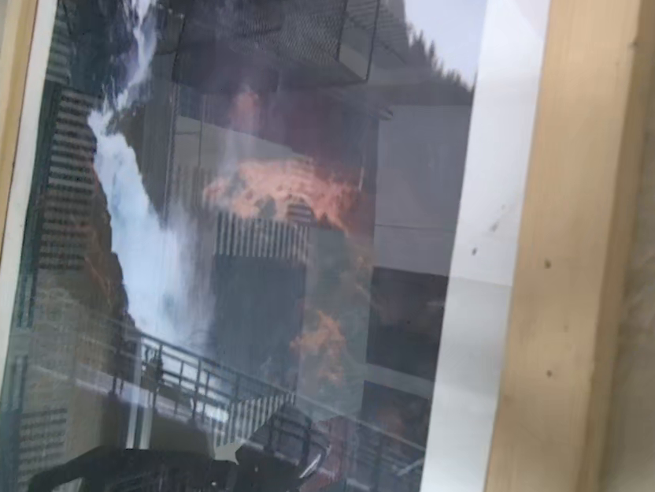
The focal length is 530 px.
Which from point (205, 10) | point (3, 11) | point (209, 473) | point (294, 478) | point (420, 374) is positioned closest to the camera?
point (420, 374)

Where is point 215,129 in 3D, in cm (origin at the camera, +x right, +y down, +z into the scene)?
(-4.1, -4.1, 21.4)

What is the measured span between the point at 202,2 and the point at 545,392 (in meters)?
0.193

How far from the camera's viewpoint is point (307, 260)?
176 mm

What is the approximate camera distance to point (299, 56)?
18.6 centimetres

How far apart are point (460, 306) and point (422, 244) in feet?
0.065

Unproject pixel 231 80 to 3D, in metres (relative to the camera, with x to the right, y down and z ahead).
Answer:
(-0.034, -0.058, 0.210)

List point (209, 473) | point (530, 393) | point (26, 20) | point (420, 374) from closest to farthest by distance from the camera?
point (530, 393), point (420, 374), point (209, 473), point (26, 20)

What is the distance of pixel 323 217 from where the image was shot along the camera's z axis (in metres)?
0.172

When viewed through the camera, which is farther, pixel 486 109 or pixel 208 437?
pixel 208 437

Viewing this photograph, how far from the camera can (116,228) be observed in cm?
25.8

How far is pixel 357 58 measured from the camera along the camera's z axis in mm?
167

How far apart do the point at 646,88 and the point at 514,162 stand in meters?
0.034

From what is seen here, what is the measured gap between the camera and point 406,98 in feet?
0.504

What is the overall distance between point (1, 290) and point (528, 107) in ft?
1.069

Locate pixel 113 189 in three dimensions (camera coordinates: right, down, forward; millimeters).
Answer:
(-94, -24, 262)

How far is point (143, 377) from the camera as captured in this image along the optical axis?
0.234 metres

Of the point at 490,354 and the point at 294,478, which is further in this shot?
the point at 294,478

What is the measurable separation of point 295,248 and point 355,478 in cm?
7.0

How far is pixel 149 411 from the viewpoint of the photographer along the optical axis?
22.9cm

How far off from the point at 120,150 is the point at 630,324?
0.741ft

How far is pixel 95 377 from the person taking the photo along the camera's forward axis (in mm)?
260
